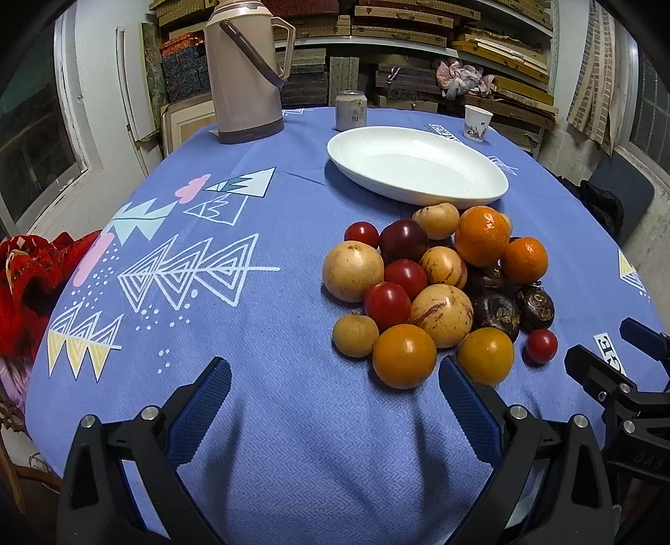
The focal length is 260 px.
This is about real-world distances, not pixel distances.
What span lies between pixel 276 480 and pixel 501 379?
145 millimetres

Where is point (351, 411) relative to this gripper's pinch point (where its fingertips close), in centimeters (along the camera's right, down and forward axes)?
(0.9, 3.9, 0.8)

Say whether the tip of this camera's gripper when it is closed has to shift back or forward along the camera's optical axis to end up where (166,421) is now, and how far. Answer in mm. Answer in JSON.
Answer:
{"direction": "back", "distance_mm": 70}

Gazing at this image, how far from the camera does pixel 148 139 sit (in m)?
1.028

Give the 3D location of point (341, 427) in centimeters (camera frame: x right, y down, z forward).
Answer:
(0.3, 8.1, 13.2)

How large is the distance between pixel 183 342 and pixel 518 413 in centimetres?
20.5

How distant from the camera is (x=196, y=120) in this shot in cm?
109.7

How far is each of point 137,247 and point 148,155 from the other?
144.3 centimetres

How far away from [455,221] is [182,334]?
0.824 ft

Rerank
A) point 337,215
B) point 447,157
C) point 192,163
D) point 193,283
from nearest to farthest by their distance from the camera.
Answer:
point 193,283 < point 337,215 < point 447,157 < point 192,163

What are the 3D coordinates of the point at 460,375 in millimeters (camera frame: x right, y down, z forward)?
(50, 36, 91)

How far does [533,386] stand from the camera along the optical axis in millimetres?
137

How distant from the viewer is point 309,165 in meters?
0.351

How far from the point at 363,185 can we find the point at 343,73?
52.83 inches

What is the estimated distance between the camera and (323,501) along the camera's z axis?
0.102 m

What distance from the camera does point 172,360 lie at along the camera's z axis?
15.7 centimetres

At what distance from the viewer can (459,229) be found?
18.0 cm

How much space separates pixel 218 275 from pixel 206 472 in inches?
6.31

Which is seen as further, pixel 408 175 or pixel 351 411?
pixel 408 175

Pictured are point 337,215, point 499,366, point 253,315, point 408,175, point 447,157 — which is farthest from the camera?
point 447,157

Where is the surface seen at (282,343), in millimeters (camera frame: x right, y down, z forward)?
(-36, 40, 170)

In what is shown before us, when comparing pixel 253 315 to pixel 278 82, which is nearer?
pixel 253 315

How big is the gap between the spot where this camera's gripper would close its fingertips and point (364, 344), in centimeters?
2.7

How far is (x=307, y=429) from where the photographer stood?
13.1 cm

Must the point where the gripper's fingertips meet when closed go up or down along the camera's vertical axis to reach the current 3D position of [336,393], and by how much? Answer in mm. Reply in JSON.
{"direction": "down", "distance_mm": 31}

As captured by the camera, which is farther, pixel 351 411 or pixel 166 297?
pixel 166 297

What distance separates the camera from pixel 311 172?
0.335m
